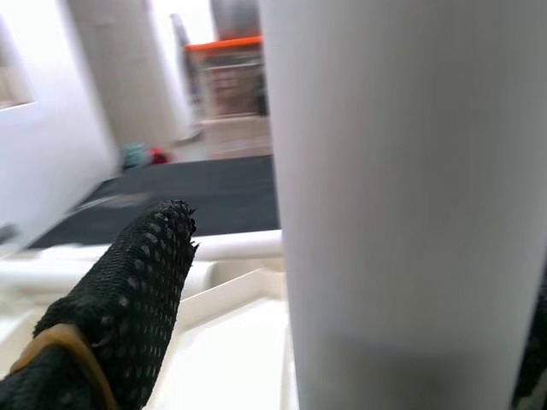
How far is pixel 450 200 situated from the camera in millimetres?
55

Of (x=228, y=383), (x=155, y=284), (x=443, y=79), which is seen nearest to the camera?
(x=443, y=79)

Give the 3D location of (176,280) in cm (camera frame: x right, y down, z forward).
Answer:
(-2.2, 1.8, 7.9)

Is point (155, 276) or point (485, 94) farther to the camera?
point (155, 276)

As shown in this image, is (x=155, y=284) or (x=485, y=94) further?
(x=155, y=284)

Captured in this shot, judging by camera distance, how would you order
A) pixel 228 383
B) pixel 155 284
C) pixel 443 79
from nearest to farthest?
pixel 443 79, pixel 155 284, pixel 228 383

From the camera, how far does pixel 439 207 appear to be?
0.056 m

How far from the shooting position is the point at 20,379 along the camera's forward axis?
0.162 ft

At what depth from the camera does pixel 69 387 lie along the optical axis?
0.052m

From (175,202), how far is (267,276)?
272 mm

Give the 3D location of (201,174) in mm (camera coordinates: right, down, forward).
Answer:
(-161, -62, 789)

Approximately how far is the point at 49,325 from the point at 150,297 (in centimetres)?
1.6

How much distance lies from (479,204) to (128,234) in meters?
0.067

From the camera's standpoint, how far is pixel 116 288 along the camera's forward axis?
6.0 cm

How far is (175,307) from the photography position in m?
0.076

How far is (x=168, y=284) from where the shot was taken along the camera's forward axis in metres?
0.075

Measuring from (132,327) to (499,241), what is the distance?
0.064 m

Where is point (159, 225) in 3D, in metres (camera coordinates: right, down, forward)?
(-0.026, 0.005, 0.079)

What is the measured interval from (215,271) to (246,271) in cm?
3.2

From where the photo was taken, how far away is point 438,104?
0.049 m

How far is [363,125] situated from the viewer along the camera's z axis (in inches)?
2.11

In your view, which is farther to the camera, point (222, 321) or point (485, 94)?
point (222, 321)
